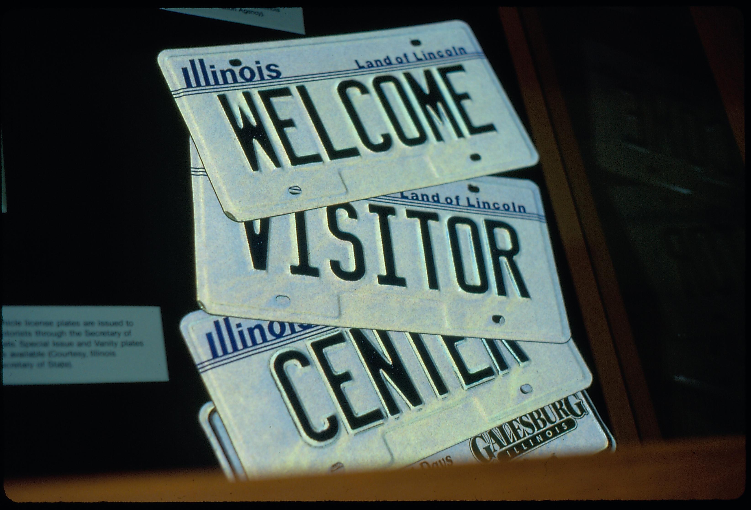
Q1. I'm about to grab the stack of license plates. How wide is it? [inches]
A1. 15 in

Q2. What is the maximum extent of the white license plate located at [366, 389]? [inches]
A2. 12 in

